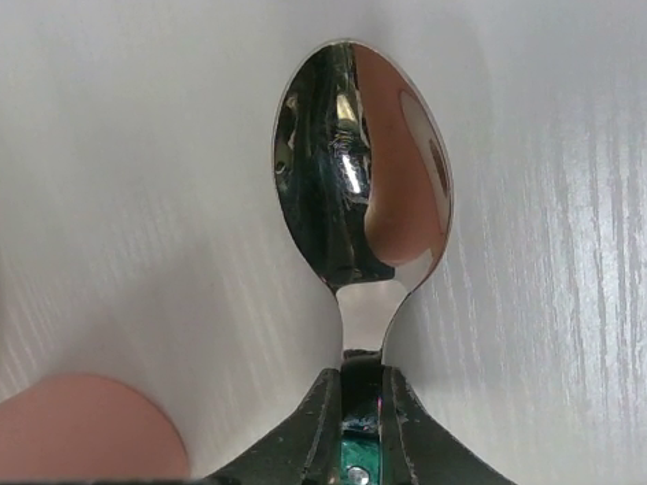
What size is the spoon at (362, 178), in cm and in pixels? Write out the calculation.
True span ≈ 5.4 cm
Edge pixels: (306, 59), (414, 288)
Span in pixels = sqrt((414 - 306)^2 + (288 - 59)^2) = 253 px
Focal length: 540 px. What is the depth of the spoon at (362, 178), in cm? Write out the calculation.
Depth = focal length * true span / span in pixels = 540 * 5.4 / 253 = 11.5 cm
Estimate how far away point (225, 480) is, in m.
0.074
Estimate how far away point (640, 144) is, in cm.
12.3
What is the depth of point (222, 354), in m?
0.156
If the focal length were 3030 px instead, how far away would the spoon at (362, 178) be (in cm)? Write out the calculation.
Depth = focal length * true span / span in pixels = 3030 * 5.4 / 253 = 64.7 cm
